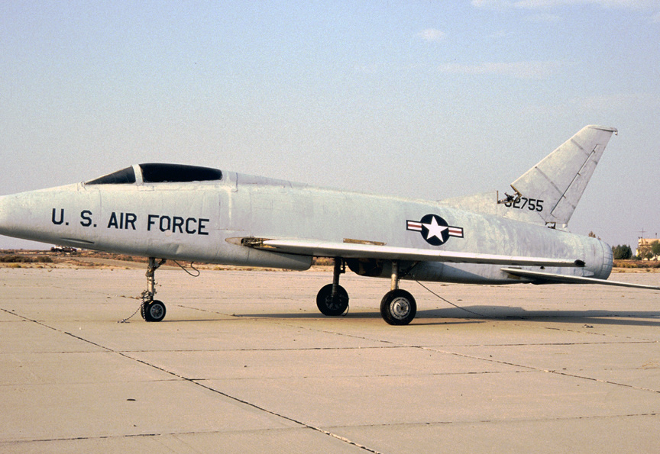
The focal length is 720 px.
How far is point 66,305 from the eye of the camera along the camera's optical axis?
56.2 ft

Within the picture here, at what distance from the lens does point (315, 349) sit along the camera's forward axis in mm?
9980

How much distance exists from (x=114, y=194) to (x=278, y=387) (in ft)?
23.7

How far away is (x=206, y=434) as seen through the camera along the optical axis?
5041mm

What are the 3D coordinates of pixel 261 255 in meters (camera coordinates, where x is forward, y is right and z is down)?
(14.13, -1.34, 0.55)

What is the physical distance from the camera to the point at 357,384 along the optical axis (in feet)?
23.7

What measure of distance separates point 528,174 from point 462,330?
5938 millimetres

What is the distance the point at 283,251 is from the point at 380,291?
50.1 feet

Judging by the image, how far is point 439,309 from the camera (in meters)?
19.5

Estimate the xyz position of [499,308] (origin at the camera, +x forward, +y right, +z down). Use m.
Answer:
(20.22, 4.75, 2.28)

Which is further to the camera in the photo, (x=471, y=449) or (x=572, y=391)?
(x=572, y=391)

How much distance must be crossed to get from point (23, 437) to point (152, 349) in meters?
4.66

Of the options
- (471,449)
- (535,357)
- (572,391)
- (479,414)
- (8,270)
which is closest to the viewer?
(471,449)

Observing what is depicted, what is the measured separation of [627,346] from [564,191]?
7490 mm

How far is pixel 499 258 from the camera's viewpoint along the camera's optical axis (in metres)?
14.0

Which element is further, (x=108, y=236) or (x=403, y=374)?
(x=108, y=236)

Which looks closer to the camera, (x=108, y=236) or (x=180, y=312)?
(x=108, y=236)

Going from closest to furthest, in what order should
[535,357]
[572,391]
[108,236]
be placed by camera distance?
1. [572,391]
2. [535,357]
3. [108,236]

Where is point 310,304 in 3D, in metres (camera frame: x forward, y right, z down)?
(20.06, -0.54, 2.14)

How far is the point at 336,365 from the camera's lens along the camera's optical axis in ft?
27.9

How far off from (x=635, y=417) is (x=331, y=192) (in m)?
10.1

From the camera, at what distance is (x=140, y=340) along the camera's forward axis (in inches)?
409

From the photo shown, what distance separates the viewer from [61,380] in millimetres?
7006
